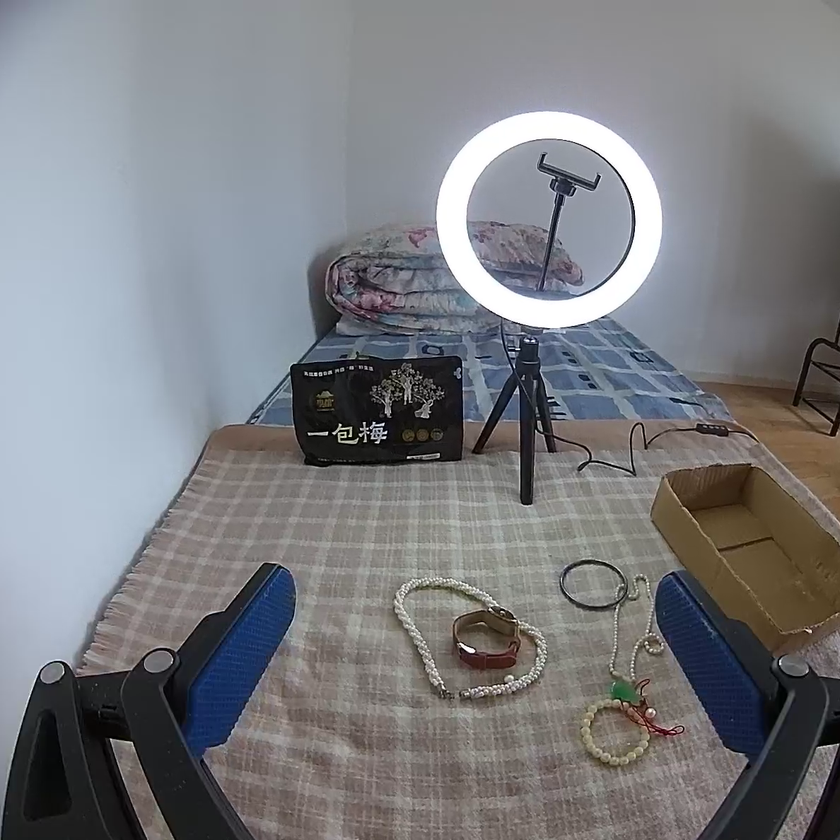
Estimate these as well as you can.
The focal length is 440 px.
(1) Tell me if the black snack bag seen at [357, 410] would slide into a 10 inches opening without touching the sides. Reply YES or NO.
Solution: YES
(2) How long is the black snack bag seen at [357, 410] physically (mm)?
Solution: 235
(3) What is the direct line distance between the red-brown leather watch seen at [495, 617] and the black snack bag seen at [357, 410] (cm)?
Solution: 33.9
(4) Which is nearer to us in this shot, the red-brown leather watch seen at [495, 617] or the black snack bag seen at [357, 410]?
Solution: red-brown leather watch
